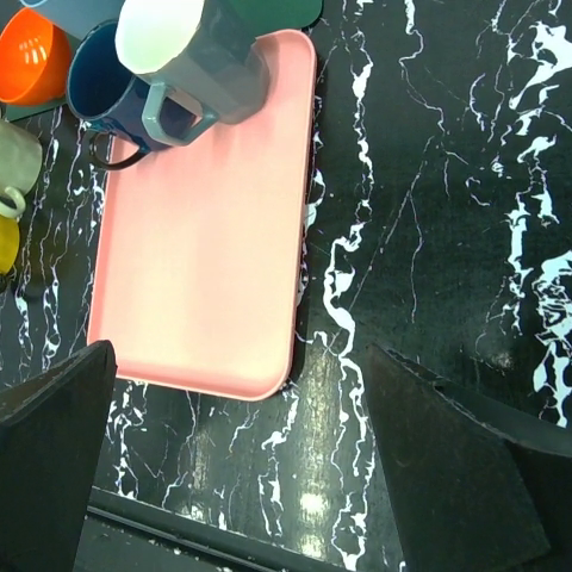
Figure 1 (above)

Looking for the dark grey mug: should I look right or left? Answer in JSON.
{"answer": "left"}
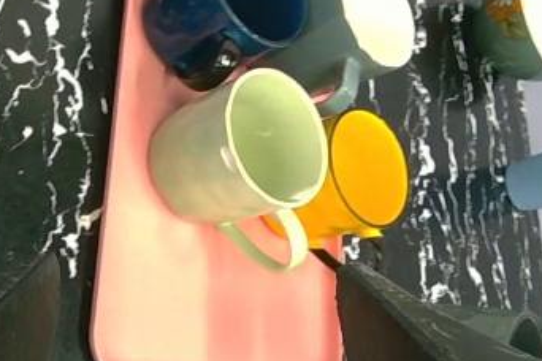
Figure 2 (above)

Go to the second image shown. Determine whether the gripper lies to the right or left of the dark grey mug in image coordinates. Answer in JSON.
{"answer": "left"}
